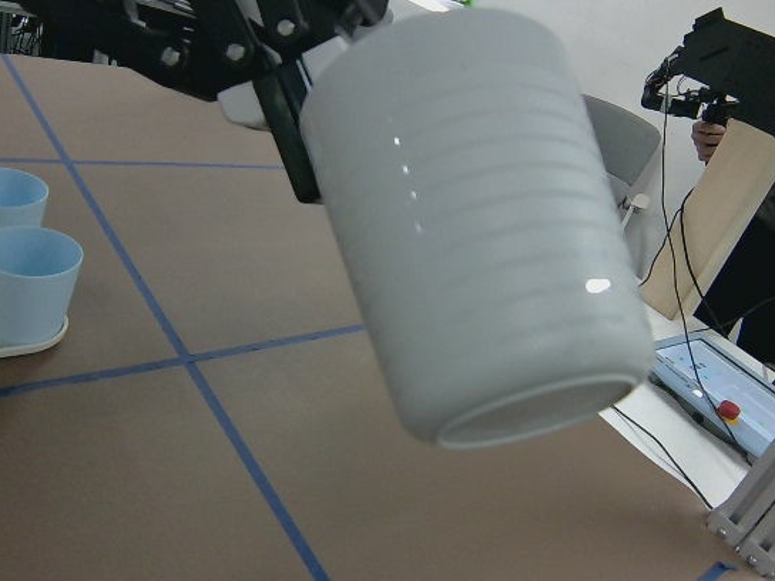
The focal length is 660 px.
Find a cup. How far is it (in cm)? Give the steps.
Pixel: (26, 264)
Opposite edges: (29, 227), (29, 343)
Span in the image = 343 - 227 = 116 px
Real span ~ 9.8 cm
Depth = focal length * real span / span in the image = 660 * 9.8 / 116 = 55.8 cm
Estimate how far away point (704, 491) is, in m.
0.86
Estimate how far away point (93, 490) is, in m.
0.46
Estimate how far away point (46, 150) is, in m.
0.86
